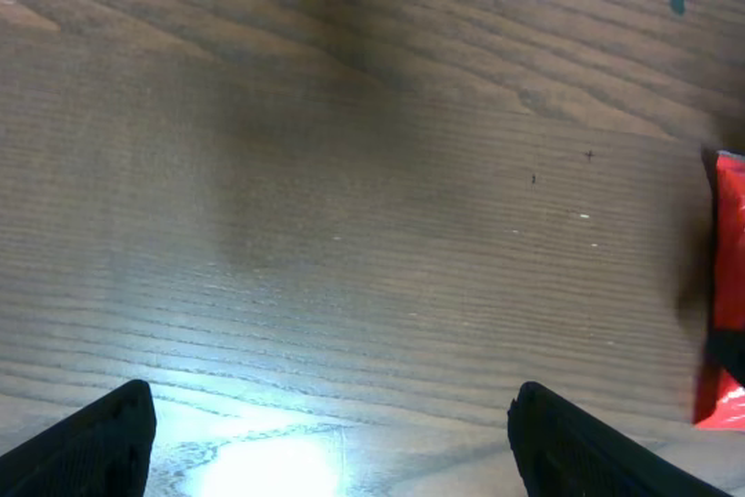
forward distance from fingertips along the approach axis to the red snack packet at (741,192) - 0.179 m.
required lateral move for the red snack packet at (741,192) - Right.
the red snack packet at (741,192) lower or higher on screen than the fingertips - Higher.
